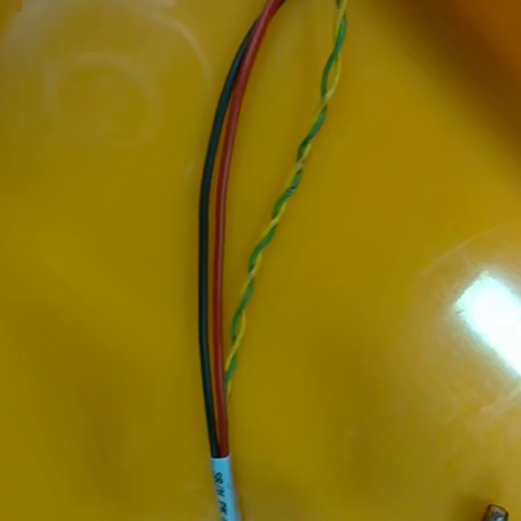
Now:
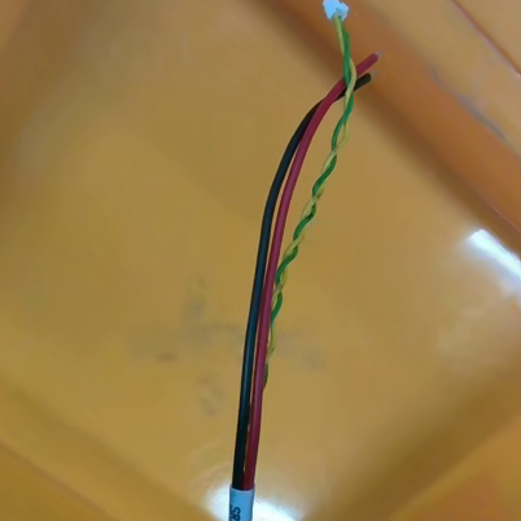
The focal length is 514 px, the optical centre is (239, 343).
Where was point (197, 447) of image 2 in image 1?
out of view
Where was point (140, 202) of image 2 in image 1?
[100, 406]
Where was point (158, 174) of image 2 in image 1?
[142, 351]
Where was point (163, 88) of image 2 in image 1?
[163, 175]
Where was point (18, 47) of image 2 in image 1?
out of view
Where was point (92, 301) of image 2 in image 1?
out of view
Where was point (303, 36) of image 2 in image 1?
[483, 82]
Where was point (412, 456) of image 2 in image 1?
out of view
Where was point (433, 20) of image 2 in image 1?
out of view
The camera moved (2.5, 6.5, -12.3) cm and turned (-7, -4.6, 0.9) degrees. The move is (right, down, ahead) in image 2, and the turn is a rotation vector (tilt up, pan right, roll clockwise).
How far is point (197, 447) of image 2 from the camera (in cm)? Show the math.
Same point in image 1: out of view, so can't triangulate
Estimated depth ≈ 28.6 cm
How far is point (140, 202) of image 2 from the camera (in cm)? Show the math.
Same point in image 1: (100, 406)
Lens distortion: small
With the camera's turn undone = (100, 406) rotated by (7, 4.6, -0.9) degrees = (145, 344)
Parallax in y = 344 - 202 = 142 px
Pixels from centre = 344 - 343 = 1 px
Depth = (focal length · move down - pixels from centre · move ahead) / parallax = (514 · 6.5 - 1 · (-12.3)) / 142 = (3341 - (-12.3)) / 142 = 3353.3 / 142 = 23.6 cm
